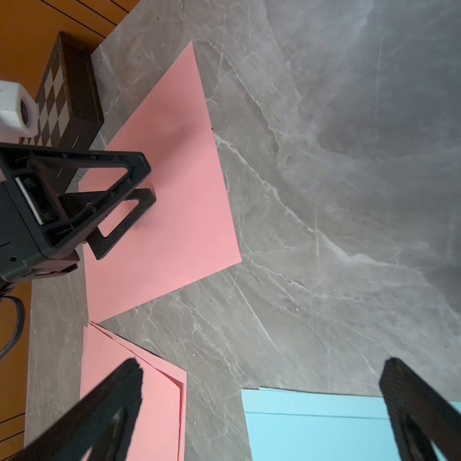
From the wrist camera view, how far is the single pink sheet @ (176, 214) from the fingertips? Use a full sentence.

Measured from the fingertips, the single pink sheet @ (176, 214) is 19.2 cm away.

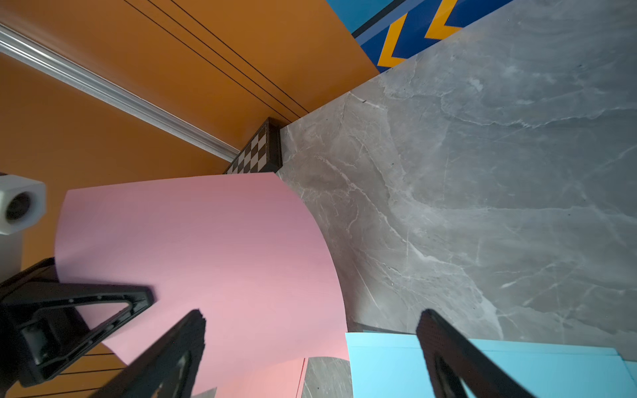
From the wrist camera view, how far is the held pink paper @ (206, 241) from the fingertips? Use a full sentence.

Measured from the fingertips, the held pink paper @ (206, 241) is 15.0 cm away.

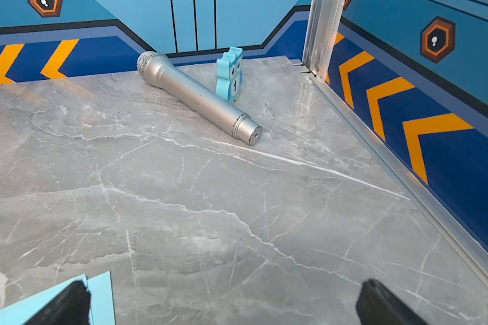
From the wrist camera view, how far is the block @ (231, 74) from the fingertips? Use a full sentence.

Measured from the fingertips, the block @ (231, 74) is 30.5 cm away.

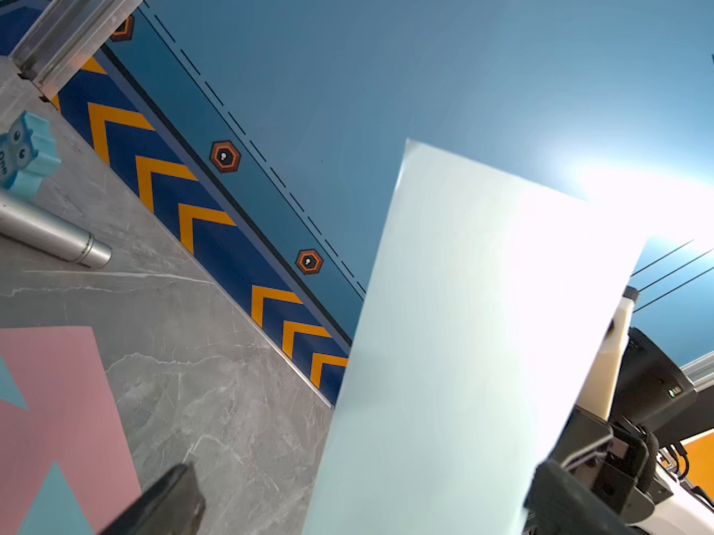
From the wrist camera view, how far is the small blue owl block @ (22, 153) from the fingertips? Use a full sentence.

Measured from the fingertips, the small blue owl block @ (22, 153) is 39.6 cm away.

